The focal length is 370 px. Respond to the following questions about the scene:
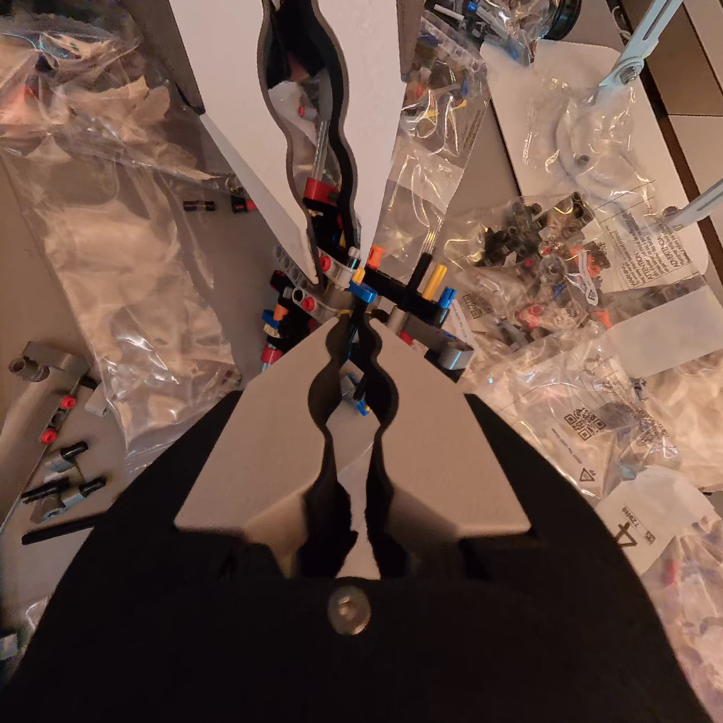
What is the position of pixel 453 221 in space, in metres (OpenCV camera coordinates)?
(0.061, -0.095, 0.247)

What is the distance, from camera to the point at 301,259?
0.137 metres

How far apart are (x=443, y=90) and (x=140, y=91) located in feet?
0.632

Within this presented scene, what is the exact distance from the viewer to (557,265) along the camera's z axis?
240 mm

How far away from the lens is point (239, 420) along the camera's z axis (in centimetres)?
8.5

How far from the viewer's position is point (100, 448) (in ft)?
0.553

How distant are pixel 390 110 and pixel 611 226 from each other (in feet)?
0.731

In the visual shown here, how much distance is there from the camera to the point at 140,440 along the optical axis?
0.173 m

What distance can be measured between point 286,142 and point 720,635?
0.328 metres

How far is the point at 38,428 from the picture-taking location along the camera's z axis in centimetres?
16.0

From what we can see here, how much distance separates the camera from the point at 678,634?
208 mm

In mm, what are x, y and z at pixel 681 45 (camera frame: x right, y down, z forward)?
(321, -320, 373)

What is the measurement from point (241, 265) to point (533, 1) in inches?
12.00

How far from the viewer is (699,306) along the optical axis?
25.0 centimetres

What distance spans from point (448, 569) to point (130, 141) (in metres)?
0.247

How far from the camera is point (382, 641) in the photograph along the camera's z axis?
47mm

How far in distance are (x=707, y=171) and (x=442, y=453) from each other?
17.41 inches

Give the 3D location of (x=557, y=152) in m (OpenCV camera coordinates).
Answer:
(0.149, -0.162, 0.283)
